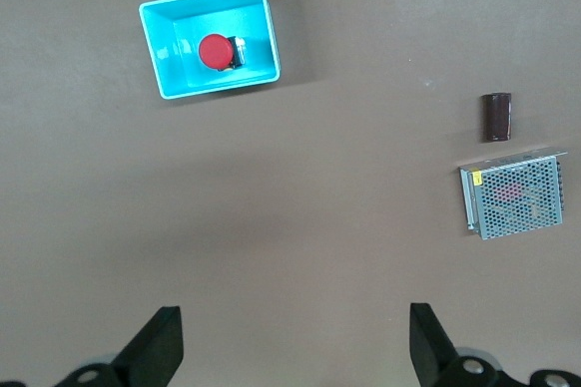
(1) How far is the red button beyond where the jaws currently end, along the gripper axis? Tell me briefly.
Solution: Something like 0.282 m.
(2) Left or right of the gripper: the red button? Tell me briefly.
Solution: For the red button, it's left.
